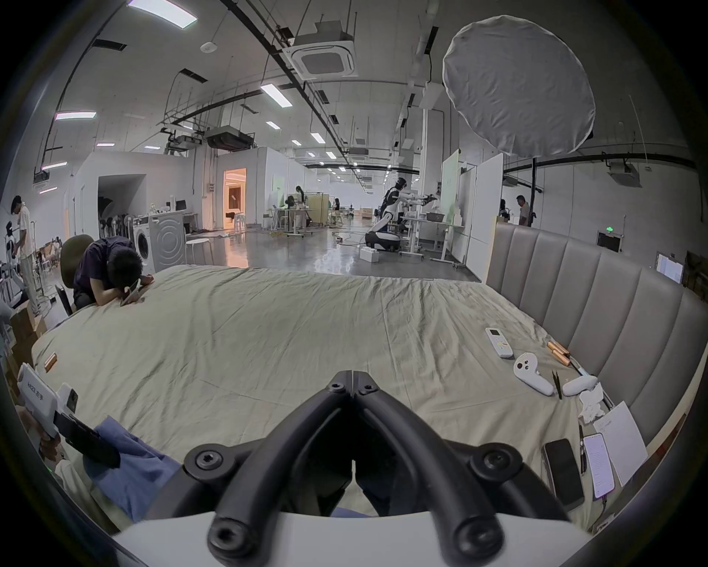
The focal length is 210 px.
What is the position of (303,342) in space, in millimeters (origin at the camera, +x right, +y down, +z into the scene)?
(-128, 149, 507)

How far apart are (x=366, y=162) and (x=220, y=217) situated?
18.526ft

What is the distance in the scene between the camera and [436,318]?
66.2 cm

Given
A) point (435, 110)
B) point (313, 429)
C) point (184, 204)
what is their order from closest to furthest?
point (313, 429) < point (435, 110) < point (184, 204)

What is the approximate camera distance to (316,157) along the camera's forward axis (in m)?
6.721

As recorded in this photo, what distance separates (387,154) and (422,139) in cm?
175.8

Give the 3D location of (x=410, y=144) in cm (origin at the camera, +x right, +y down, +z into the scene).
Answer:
(188.0, -467.2, 589.9)

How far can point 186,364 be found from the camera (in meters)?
0.356

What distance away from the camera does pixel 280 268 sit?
2889 mm

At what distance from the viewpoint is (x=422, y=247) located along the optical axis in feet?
15.818

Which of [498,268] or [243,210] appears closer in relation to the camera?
[498,268]

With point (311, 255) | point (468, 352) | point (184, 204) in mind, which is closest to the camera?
point (468, 352)

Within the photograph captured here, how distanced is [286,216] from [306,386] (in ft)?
21.009

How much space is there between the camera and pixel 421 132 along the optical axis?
5.388 metres

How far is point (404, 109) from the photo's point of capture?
16.044 feet

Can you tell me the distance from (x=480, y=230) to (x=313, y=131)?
21.346 ft

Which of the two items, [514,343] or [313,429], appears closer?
[313,429]

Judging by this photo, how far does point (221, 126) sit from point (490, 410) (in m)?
8.502

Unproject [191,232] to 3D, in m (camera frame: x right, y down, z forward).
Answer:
(-5.652, -1.781, 5.685)

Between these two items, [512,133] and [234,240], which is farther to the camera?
[234,240]

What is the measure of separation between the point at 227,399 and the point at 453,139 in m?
6.854

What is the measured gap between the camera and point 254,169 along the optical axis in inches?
236.09

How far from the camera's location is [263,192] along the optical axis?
20.413ft
